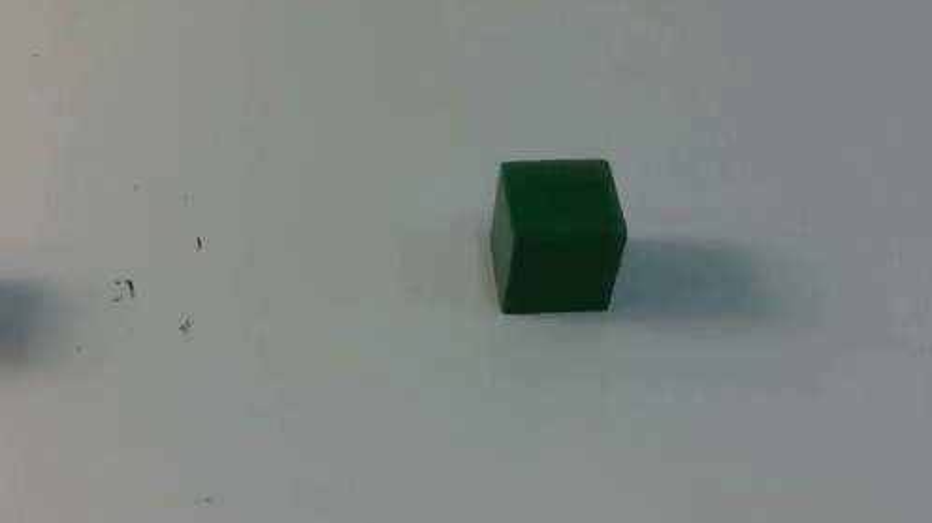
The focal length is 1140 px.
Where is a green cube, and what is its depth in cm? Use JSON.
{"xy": [558, 241], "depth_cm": 48.6}
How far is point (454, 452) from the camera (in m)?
0.471
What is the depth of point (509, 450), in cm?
47.1
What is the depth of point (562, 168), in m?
0.508
